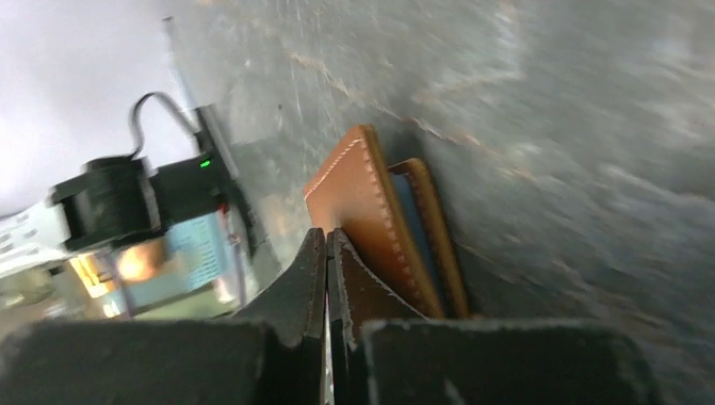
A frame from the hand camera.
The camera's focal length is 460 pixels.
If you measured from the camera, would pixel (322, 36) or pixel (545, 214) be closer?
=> Pixel (545, 214).
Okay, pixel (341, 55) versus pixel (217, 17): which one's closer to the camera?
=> Pixel (341, 55).
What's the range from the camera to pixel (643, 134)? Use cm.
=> Approx. 6.3 centimetres.
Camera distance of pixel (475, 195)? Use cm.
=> Approx. 9.9 centimetres.
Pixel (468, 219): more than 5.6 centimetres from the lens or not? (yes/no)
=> Yes.
